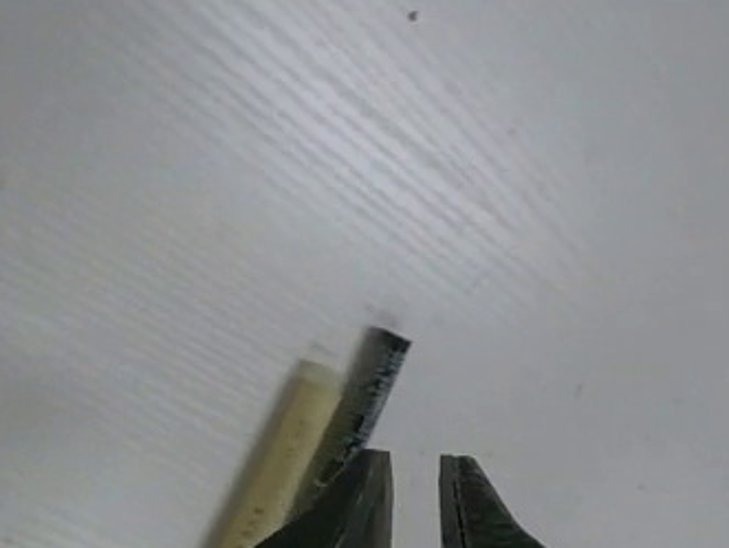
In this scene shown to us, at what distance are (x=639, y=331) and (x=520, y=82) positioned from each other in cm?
10.0

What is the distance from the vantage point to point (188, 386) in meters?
0.23

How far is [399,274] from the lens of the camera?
0.821ft

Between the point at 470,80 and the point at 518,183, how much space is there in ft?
0.11

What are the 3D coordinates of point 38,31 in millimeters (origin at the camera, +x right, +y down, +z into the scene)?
(-70, -51, 199)

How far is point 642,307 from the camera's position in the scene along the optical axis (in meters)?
0.30

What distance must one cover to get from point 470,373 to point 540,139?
7.5 cm

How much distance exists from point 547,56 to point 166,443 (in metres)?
0.16

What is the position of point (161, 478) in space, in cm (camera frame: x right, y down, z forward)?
(-5.3, 5.4, 22.8)

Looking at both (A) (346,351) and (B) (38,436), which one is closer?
(B) (38,436)

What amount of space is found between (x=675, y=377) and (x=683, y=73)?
0.11m

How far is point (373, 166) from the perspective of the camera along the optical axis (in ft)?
0.79

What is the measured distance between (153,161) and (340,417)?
8.6 cm

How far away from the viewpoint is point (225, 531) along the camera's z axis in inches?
9.38

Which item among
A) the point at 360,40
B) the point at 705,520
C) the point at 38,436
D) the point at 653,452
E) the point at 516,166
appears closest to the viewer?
the point at 38,436

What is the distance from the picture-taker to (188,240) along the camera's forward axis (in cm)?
22.1

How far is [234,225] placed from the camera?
22.6 centimetres

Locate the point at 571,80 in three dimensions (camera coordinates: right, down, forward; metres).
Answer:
(0.064, -0.059, 0.266)

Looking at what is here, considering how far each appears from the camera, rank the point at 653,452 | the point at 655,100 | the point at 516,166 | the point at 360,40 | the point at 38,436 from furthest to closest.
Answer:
the point at 653,452 > the point at 655,100 > the point at 516,166 > the point at 360,40 > the point at 38,436

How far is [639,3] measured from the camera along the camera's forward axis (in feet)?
0.90

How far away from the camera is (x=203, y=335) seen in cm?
22.7

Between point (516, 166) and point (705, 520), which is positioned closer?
point (516, 166)
